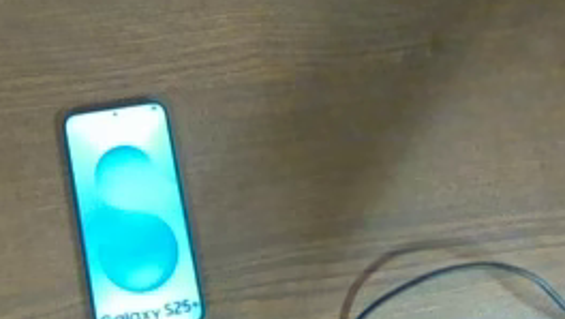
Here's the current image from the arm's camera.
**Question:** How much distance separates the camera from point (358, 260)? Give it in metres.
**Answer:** 0.539 m

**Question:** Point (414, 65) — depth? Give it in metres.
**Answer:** 0.584 m

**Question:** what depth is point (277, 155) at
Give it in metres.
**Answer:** 0.532 m

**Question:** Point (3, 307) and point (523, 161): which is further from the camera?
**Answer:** Point (523, 161)

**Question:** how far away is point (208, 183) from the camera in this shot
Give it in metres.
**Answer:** 0.510 m

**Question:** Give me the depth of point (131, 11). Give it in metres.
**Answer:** 0.512 m

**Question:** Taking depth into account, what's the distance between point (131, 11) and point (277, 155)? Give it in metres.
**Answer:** 0.155 m

